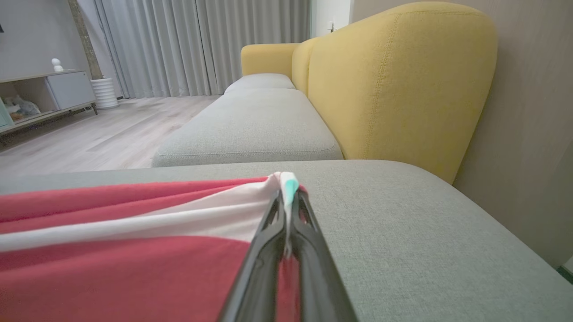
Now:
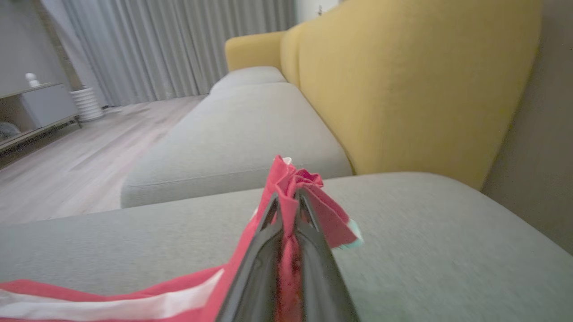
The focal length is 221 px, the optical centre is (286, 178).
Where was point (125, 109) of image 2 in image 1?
[139, 102]
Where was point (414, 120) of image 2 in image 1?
[394, 121]
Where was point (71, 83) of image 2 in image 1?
[92, 72]
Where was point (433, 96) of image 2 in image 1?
[408, 103]
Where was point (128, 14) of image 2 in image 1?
[152, 14]
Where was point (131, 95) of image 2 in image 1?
[146, 89]
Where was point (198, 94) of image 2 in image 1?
[209, 94]
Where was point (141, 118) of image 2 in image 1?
[155, 111]
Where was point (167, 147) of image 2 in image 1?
[192, 129]
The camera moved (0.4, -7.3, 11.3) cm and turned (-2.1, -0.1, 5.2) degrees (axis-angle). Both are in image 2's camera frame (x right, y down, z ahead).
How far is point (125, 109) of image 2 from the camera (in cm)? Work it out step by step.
Same point in image 1: (139, 102)
Lens distortion: small
Corrected for the turn = (139, 102) rotated by (2.1, 0.1, -5.2) degrees = (131, 107)
Disparity in x = 131 − 125 = 6 px, too small to triangulate
Estimated depth ≈ 297.1 cm
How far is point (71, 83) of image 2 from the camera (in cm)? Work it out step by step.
Same point in image 1: (92, 72)
Lens distortion: too large to triangulate
Estimated depth ≈ 246.5 cm
